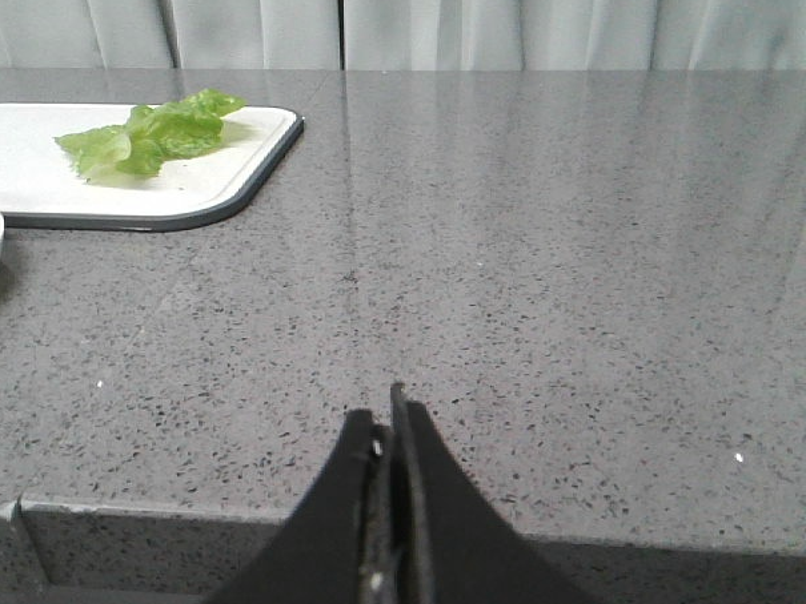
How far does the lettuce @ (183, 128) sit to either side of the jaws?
Something like 14.4 centimeters left.
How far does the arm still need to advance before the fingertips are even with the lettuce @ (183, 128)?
38.4 centimeters forward.
